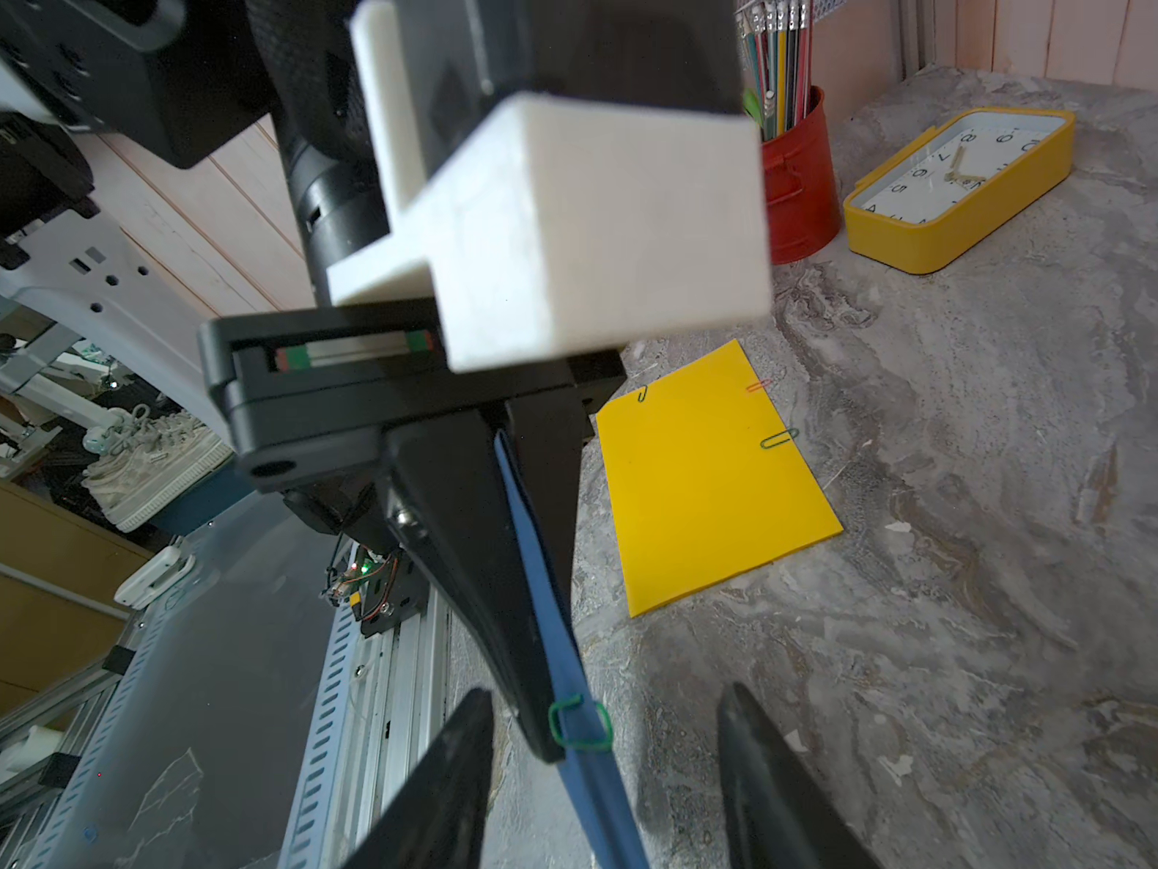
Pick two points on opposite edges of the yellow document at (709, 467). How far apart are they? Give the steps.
Actual size ≈ 15.1 cm
Opposite edges: (612, 508), (789, 435)
Size in pixels = √((789 - 612)² + (508 - 435)²) = 191 px
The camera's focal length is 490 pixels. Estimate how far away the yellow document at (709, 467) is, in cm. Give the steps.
Distance from the camera = focal length × actual size / size in pixels = 490 × 15.1 / 191 = 38.7 cm
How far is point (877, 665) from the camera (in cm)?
25.8
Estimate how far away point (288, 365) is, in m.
0.091
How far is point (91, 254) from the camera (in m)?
0.289
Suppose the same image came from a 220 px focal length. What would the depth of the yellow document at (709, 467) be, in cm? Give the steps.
Distance from the camera = focal length × actual size / size in pixels = 220 × 15.1 / 191 = 17.4 cm
